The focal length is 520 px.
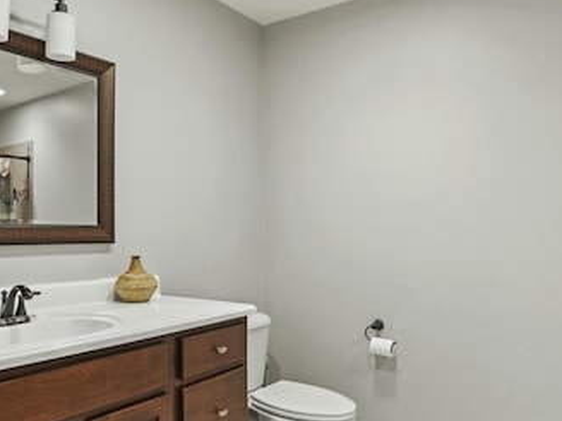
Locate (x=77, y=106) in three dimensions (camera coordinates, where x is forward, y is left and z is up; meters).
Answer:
(2.04, 0.82, 0.42)

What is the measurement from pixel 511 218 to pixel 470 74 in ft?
2.29

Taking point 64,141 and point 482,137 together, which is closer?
point 64,141

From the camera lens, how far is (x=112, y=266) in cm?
217

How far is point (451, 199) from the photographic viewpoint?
2.59m

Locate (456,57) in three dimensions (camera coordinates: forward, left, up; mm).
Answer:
(2595, -821, 725)

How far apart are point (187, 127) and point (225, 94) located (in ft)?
1.28

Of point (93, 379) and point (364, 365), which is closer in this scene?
point (93, 379)

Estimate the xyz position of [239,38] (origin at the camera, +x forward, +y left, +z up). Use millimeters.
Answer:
(3013, 252, 987)

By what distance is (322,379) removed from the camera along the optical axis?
9.43ft

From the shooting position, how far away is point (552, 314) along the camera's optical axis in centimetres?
236

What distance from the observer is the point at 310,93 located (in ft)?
9.85

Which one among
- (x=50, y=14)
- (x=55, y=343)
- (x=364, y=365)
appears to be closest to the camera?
(x=55, y=343)

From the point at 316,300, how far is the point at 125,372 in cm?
160

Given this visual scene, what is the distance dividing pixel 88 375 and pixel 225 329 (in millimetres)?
630

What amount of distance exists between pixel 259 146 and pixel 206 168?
54cm

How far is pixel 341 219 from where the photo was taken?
288cm

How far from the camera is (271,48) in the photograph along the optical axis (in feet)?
10.4

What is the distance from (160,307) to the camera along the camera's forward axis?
2021 millimetres

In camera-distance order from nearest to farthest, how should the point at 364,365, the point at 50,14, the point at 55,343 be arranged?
the point at 55,343 → the point at 50,14 → the point at 364,365

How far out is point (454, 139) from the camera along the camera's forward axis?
2588mm

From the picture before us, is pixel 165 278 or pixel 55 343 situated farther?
pixel 165 278

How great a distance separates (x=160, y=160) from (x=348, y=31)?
1.27 metres
